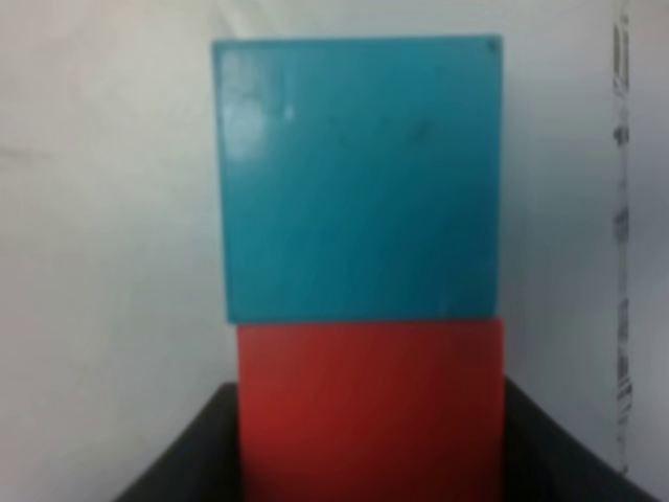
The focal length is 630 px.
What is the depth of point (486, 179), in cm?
9.4
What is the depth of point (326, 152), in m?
0.092
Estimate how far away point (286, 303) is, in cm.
9.7
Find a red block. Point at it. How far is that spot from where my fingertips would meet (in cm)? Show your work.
Where the fingertips would meet: pixel (349, 410), depth ~ 12.0 cm
Red block: pixel (371, 409), depth ~ 10.2 cm
Forward = object depth - fingertip depth = 10.2 - 12.0 = -1.8 cm
Right of the fingertips ~ 0.3 cm
Down from the fingertips ~ -0.5 cm
Straight-line distance = sqrt(forward**2 + right**2 + down**2) = sqrt((-1.8)**2 + 0.3**2 + (-0.5)**2) = 1.9 cm
